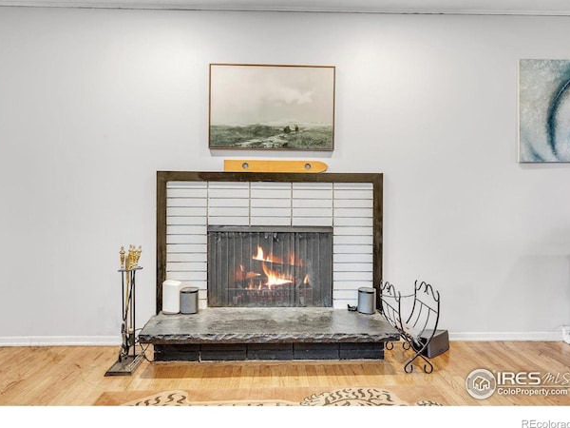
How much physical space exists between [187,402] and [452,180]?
2407mm

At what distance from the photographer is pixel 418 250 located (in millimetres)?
3106

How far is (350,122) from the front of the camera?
3.07 m

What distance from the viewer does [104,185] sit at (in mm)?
2976

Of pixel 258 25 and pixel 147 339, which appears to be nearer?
pixel 147 339

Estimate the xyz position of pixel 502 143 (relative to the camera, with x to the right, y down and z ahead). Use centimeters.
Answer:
(167, -54, 311)

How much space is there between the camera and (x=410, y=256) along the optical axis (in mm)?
3107

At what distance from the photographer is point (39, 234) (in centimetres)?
295

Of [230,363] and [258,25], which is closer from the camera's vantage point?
[230,363]

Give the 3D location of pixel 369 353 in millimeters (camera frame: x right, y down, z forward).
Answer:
(555, 920, 2664)

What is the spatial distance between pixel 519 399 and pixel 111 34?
3507 millimetres

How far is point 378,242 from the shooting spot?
3057 mm

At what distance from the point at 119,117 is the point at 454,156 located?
255 centimetres

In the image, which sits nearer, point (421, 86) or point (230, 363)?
point (230, 363)

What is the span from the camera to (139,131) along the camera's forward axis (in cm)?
299

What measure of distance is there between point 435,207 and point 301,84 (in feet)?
4.56

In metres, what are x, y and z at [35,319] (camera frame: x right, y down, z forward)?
(-1.85, 0.78, 2.95)

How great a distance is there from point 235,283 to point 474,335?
1.88 meters

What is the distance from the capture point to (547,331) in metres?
3.14

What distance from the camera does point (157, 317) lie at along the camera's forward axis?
278 cm

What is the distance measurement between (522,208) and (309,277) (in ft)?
5.68
